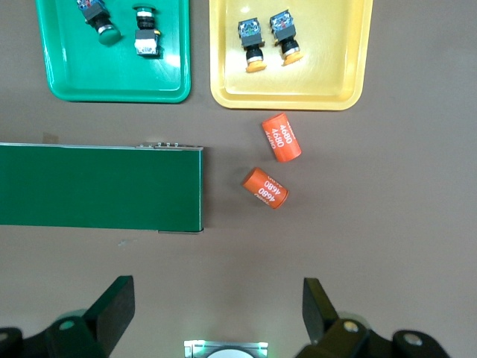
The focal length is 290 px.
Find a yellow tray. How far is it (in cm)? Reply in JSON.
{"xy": [325, 81], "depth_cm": 52.2}
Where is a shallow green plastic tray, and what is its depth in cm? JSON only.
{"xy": [86, 71], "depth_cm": 52.2}
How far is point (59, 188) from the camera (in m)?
0.507
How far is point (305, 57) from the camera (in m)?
0.512
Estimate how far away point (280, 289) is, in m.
0.641
